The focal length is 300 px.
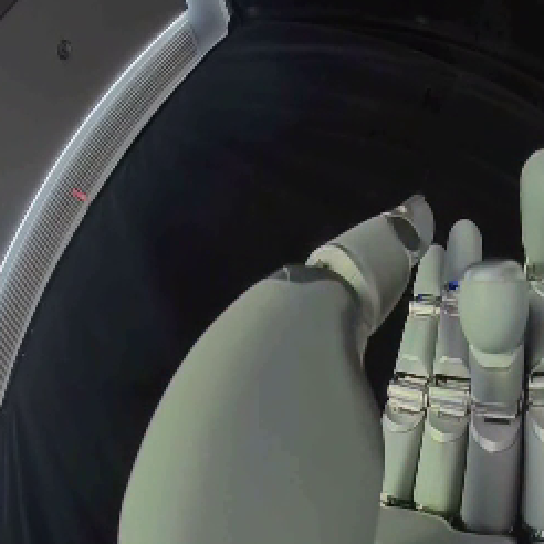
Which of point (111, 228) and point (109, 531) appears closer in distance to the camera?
point (109, 531)

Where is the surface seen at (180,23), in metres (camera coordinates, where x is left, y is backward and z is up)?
(0.499, -1.325, 0.972)

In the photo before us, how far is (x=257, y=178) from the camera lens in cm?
84.6

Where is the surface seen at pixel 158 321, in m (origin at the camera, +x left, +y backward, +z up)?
(0.311, -0.798, -0.098)

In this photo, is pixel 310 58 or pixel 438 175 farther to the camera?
pixel 310 58

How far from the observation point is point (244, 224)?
795 mm

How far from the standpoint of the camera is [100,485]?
2.269ft

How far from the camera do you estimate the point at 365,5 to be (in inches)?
38.11

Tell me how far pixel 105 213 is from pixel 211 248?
2.084ft

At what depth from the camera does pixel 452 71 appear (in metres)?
0.76

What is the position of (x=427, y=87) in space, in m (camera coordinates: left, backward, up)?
(-0.428, -0.759, 0.460)

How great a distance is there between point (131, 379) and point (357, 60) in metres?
1.04

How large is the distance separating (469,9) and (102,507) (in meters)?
1.62

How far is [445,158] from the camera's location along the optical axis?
2.102ft

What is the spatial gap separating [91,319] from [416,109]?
3.668 feet

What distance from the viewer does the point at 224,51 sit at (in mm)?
1322

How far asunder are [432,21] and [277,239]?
846mm

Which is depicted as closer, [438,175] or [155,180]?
[438,175]

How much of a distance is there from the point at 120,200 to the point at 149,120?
0.38 metres

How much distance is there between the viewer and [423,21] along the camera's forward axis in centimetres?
86.3

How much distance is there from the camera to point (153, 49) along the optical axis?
1295 mm
